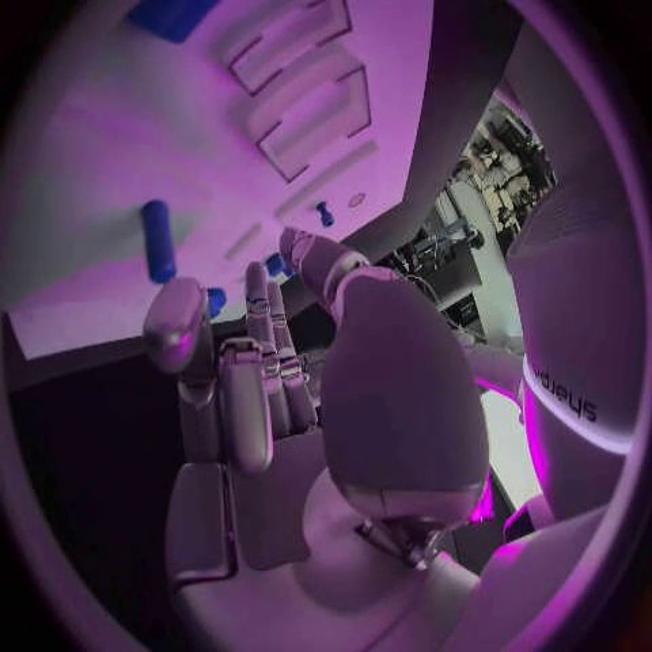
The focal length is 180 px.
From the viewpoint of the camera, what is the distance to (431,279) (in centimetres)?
129.6

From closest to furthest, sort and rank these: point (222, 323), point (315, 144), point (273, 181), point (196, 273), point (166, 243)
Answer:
1. point (166, 243)
2. point (315, 144)
3. point (273, 181)
4. point (196, 273)
5. point (222, 323)

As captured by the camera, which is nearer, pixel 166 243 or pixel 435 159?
pixel 166 243

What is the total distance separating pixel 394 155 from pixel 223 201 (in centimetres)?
17.3

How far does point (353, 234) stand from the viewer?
0.998 feet

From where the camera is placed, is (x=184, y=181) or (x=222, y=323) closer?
(x=184, y=181)

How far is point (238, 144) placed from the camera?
82 millimetres

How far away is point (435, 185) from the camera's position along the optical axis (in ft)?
0.867

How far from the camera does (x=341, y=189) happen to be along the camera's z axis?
166 mm

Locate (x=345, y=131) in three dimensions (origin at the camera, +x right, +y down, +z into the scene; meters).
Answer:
(0.015, -0.100, 0.092)

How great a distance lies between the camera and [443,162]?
19.9cm

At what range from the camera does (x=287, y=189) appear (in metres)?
0.140

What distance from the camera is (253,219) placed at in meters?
0.150

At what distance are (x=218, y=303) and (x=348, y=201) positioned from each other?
197 mm

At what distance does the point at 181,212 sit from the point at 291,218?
0.104 metres

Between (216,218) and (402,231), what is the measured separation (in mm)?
467

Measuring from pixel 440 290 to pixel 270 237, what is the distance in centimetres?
149.0

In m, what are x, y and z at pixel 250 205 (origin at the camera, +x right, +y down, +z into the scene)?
(-0.059, -0.079, 0.134)

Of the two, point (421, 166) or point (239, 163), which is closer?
point (239, 163)

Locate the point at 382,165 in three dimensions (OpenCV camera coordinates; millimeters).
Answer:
(65, -137, 162)

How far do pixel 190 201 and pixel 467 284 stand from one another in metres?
1.715

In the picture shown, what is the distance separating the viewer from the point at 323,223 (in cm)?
17.5

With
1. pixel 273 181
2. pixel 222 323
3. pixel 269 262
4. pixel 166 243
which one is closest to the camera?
pixel 166 243
